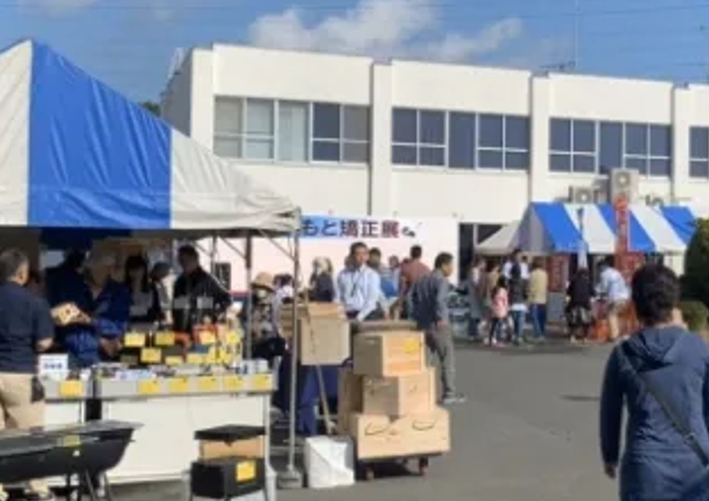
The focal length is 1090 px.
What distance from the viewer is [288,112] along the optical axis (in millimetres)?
32835

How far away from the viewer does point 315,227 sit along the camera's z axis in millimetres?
28615

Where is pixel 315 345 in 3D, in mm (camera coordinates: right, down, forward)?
(-330, 835, 9715)

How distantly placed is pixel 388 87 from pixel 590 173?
7481 mm

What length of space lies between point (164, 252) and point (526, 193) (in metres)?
16.4

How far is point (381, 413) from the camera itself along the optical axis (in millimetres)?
8716

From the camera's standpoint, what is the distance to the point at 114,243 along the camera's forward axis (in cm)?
1506

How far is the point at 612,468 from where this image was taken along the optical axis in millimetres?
4950

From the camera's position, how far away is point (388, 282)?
18.3 metres

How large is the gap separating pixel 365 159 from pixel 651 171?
1005 cm

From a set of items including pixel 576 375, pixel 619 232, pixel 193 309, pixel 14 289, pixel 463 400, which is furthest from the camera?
pixel 619 232

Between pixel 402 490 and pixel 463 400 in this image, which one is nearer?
pixel 402 490

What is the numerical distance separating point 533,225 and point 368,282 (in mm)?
14392

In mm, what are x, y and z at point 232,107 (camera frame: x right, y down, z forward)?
(-3539, -4175, 32317)

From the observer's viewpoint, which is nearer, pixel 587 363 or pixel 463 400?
pixel 463 400

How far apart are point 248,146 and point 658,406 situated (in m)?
28.3

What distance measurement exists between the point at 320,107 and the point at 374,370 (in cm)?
2507

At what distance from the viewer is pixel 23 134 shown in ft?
26.8

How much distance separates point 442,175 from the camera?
1342 inches

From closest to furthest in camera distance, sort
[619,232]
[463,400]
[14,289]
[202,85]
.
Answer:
1. [14,289]
2. [463,400]
3. [619,232]
4. [202,85]

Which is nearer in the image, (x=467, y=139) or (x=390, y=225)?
(x=390, y=225)

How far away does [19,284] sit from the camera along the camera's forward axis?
314 inches

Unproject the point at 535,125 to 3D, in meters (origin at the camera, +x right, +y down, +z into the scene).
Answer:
(5.85, -4.03, 34.81)
